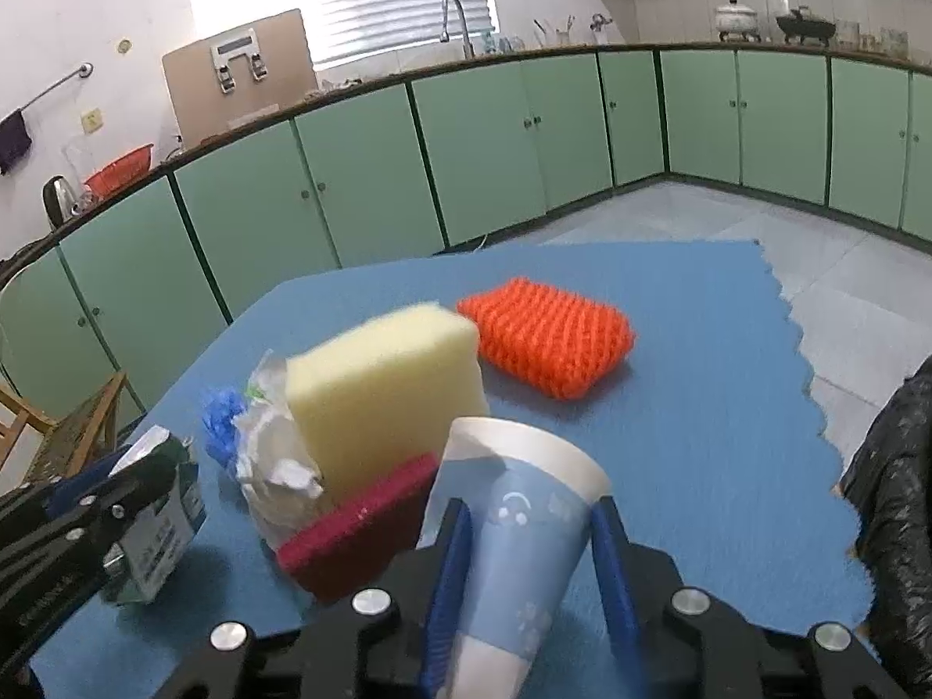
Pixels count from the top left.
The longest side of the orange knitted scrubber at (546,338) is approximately 11 centimetres.
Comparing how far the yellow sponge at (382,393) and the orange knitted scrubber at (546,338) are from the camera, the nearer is the yellow sponge.
